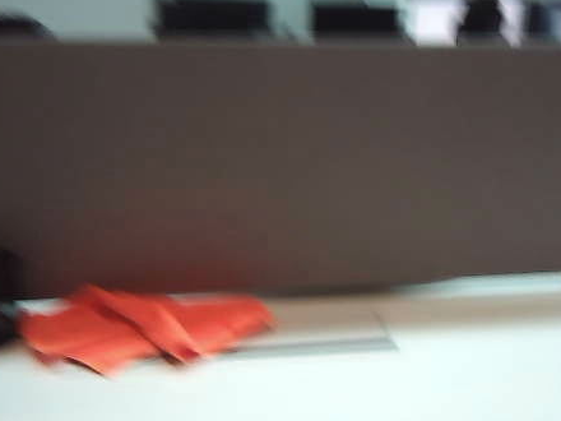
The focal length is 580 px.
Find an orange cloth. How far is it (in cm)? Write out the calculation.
Location: (105, 331)
Edge pixels: (19, 324), (239, 340)
Size in pixels = √((239 - 19)² + (340 - 324)²) = 221 px
True size ≈ 26.0 cm
Depth = focal length × true size / size in pixels = 580 × 26.0 / 221 = 68.2 cm
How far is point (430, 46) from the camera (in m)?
0.674
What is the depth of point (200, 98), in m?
0.664
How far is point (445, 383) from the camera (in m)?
0.622
